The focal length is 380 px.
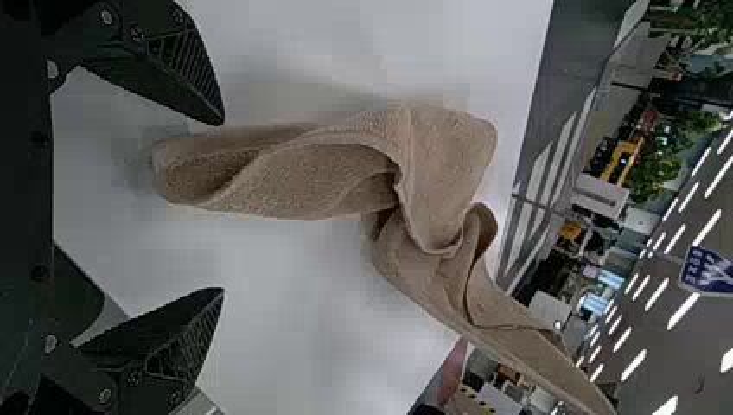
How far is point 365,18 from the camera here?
254 mm

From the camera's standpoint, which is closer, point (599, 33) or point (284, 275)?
point (284, 275)

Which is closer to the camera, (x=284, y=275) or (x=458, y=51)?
(x=284, y=275)

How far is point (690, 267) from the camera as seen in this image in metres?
2.683

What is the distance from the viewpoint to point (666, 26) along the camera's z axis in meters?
6.523

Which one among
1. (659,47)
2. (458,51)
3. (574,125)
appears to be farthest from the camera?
(659,47)

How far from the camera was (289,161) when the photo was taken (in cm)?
21.9

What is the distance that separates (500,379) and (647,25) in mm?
7468

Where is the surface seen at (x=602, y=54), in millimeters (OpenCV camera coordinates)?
(3146, -2023, 4949)

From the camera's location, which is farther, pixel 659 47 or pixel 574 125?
pixel 659 47

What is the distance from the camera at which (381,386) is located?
23.40 inches

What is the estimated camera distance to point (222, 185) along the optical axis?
20.3cm

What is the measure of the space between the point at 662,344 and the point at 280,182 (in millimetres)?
7960

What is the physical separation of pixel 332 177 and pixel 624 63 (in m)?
7.793

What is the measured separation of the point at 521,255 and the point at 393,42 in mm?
6303

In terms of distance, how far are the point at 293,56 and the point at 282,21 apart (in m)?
0.020

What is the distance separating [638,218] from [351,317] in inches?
476.03

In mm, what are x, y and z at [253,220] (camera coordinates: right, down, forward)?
(-74, 10, 246)

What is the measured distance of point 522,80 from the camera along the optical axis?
54.5cm

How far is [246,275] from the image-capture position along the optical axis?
0.260 meters

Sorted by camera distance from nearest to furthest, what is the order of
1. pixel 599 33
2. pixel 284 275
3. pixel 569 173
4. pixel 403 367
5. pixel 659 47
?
pixel 284 275
pixel 403 367
pixel 599 33
pixel 569 173
pixel 659 47

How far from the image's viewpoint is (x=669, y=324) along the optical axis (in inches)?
244.33

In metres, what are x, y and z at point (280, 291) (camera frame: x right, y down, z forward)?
(-0.068, 0.068, 0.296)
